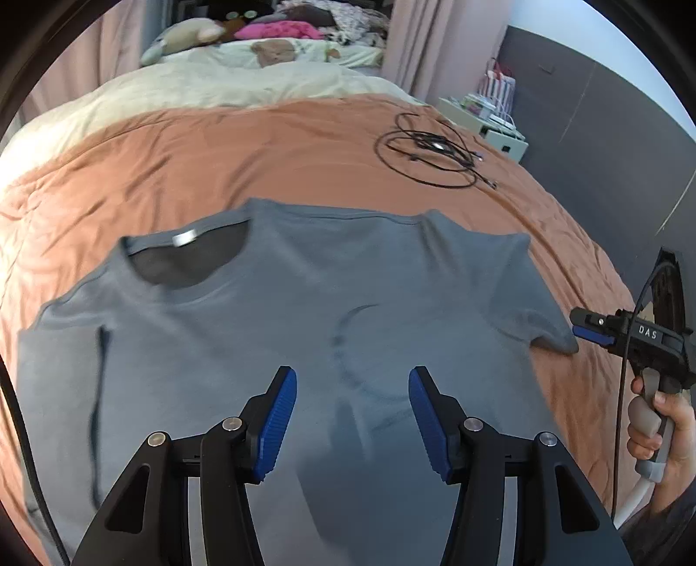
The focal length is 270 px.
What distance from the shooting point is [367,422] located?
0.18 meters

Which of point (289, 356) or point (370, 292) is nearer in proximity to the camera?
point (289, 356)

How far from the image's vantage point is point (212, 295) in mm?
217

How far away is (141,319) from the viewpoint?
0.19 metres

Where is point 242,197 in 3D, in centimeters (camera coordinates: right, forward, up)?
(-13.4, 29.6, 13.1)

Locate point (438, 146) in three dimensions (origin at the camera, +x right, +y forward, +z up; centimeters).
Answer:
(18.2, 46.3, 32.2)

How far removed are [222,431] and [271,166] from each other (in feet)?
1.20

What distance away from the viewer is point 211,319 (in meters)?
0.21

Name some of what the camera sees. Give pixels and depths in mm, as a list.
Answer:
- grey t-shirt (269, 348): 202 mm
- collar (186, 256): 233 mm

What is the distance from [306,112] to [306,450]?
0.56 metres

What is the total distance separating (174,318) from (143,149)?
0.39 meters

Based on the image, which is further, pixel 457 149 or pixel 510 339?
pixel 457 149

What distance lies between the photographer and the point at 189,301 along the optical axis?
0.684 ft

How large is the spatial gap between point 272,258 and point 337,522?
0.23 metres

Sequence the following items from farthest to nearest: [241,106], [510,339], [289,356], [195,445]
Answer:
[241,106]
[510,339]
[289,356]
[195,445]

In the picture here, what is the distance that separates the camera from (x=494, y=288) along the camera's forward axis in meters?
0.28

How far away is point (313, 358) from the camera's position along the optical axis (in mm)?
204

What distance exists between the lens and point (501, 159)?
1.794 feet
